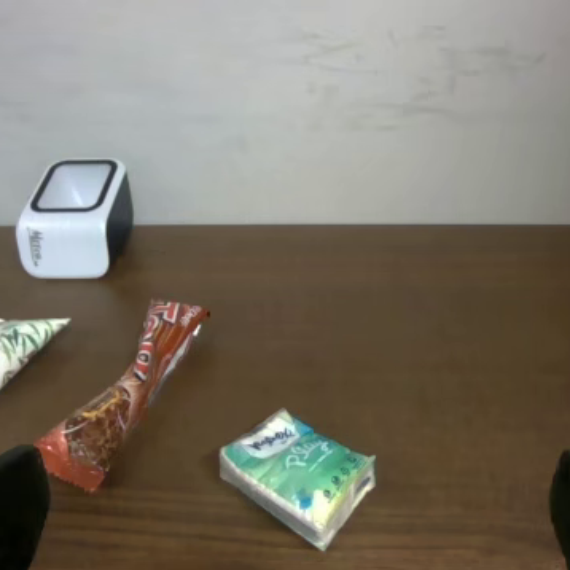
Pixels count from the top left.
Using clock directions with 12 straight ahead, is the snack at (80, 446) nearer 9 o'clock or 3 o'clock for someone behind the camera facing the same way?
Options: 3 o'clock | 9 o'clock
Answer: 9 o'clock
Suppose the snack stays put and the teal packet at (295, 470) is blown toward it. Would the teal packet at (295, 470) drift to the right in the photo?
Options: no | yes
Answer: no
